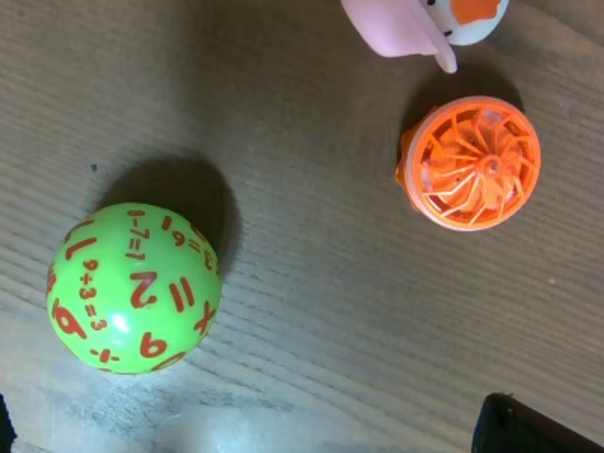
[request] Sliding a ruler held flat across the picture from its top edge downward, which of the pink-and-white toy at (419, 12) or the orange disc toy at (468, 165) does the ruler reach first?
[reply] The pink-and-white toy
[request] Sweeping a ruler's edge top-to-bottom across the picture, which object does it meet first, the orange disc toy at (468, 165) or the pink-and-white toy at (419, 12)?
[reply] The pink-and-white toy
